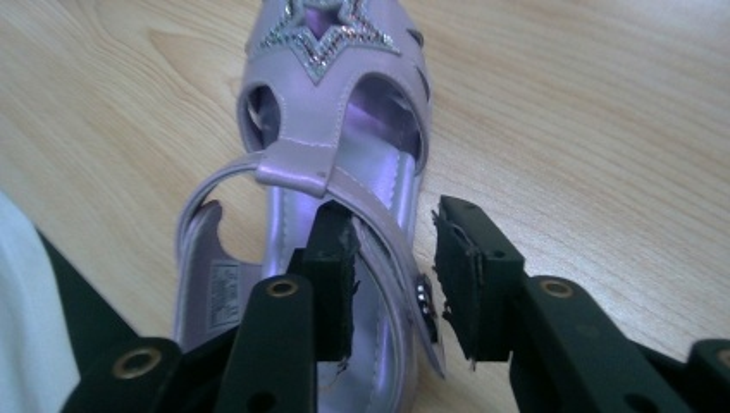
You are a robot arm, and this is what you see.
sandal pixel: (319, 95)
pixel (126, 90) observed depth: 7 inches
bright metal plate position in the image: Not in this picture
